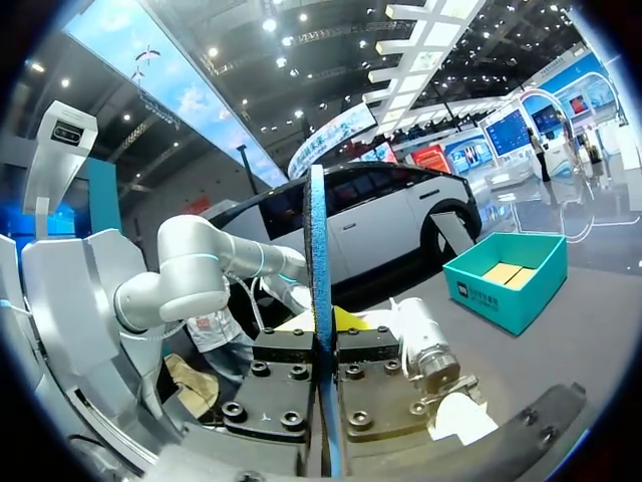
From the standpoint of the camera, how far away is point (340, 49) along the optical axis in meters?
4.233

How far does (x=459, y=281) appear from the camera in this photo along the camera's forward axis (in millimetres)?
571

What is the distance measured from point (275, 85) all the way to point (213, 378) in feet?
21.187

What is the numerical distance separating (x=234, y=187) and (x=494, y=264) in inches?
267.90

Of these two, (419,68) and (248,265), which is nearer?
(248,265)

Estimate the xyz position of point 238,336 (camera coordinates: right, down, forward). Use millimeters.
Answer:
(-645, 777, 1338)

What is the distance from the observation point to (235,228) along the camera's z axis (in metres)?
2.690

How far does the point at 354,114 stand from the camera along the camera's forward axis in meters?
5.985

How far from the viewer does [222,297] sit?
336 mm

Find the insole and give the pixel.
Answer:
[316,231]

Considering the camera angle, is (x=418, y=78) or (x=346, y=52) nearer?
(x=346, y=52)

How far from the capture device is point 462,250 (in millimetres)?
796

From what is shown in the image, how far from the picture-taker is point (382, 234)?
2.627 metres

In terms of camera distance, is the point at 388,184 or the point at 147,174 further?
the point at 147,174

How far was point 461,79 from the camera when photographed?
5388 mm

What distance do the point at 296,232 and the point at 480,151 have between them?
712.5cm

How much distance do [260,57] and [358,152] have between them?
414.6cm

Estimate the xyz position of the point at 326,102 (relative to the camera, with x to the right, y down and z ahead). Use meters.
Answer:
(0.027, -4.287, 6.192)
